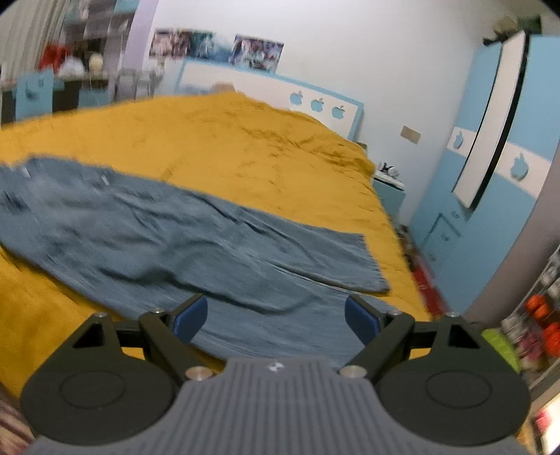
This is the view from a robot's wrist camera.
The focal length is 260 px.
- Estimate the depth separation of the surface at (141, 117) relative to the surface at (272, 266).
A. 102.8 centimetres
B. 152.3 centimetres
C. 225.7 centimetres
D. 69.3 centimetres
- D
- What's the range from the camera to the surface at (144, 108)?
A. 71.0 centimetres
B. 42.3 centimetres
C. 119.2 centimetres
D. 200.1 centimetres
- C
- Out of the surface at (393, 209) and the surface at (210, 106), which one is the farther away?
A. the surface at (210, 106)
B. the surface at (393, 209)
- B
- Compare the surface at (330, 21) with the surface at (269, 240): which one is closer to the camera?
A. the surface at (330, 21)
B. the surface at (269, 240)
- B
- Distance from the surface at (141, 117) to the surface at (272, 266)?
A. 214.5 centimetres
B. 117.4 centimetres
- B
